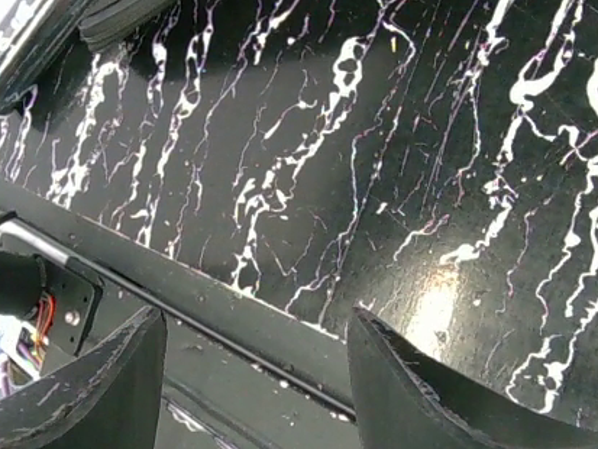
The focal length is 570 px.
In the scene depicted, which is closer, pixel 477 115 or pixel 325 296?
pixel 477 115

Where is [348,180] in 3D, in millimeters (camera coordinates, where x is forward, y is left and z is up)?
(394, -33, 30)

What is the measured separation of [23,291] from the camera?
53.6cm

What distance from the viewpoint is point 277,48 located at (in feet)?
1.499

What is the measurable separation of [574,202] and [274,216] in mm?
200

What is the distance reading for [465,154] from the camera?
0.353m

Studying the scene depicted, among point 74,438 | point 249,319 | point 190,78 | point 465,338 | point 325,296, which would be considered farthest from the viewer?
point 190,78

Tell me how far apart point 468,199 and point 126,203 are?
1.040ft

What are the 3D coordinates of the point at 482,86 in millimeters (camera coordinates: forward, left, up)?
(355, -111, 84)

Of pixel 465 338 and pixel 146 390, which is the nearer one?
pixel 146 390

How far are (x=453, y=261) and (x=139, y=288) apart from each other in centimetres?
27.9

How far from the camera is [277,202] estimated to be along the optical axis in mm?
425

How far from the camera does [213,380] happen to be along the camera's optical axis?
422mm

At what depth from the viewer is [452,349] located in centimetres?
33.1

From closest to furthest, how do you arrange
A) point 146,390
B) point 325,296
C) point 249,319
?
point 146,390 → point 325,296 → point 249,319

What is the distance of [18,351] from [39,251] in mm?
108

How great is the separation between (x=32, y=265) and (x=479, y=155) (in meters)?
0.434

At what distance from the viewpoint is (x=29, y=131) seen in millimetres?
651

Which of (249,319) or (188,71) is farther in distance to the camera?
(188,71)

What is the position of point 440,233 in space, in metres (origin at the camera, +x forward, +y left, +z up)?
(0.350, -0.086, -0.006)

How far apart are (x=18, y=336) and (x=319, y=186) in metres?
0.384

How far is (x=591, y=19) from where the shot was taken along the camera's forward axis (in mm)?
329

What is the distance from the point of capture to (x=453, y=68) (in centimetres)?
36.8
